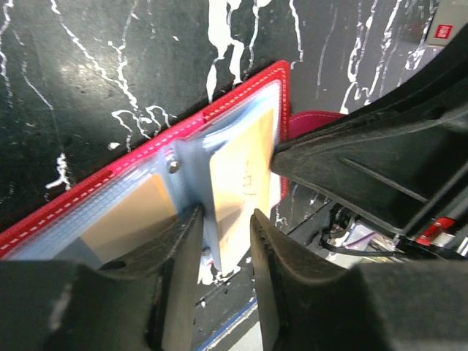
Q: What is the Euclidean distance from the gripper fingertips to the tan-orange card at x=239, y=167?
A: From the fingertips, the distance to the tan-orange card at x=239, y=167 comes to 2.6 cm.
